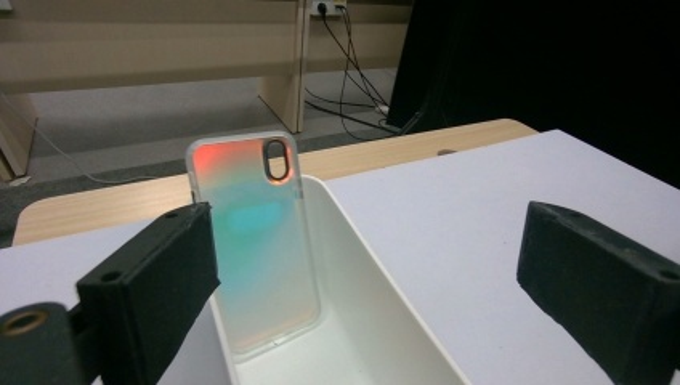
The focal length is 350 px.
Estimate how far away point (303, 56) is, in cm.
161.4
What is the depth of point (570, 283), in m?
0.079
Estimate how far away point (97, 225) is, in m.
0.357
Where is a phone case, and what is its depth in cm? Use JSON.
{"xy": [246, 180], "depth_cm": 23.5}
